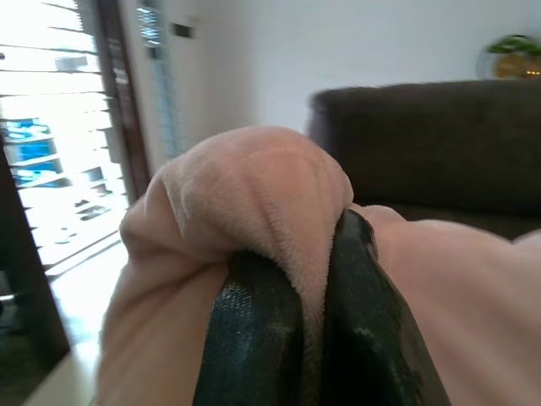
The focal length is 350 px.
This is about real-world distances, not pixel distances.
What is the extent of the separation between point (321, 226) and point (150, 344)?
0.066 m

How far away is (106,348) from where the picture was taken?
101 millimetres

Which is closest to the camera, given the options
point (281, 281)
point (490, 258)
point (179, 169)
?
point (281, 281)

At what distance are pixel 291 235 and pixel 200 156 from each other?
0.096 ft

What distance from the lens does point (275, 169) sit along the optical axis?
0.224ft

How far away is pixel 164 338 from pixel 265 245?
0.055 metres

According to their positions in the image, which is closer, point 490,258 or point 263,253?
point 263,253

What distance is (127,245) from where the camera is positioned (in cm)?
10.2

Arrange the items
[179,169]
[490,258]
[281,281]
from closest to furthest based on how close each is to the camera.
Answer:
[281,281] < [179,169] < [490,258]

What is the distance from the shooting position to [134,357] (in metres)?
0.099

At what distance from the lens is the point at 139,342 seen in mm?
101

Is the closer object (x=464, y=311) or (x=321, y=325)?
(x=321, y=325)

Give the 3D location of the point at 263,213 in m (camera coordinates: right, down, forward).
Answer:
(-0.002, 0.002, 0.065)

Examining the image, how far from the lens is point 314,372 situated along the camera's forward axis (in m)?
0.062

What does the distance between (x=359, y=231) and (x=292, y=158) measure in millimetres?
22

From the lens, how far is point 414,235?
110mm

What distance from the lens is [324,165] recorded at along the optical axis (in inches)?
3.07

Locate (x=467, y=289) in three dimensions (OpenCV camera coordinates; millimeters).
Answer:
(54, 25, 96)

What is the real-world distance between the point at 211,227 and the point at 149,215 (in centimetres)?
3.3

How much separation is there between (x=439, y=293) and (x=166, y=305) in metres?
0.078

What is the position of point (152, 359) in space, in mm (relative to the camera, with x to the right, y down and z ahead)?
(-35, 45, 98)

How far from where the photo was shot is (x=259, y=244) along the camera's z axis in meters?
0.065

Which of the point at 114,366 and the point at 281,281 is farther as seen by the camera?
the point at 114,366
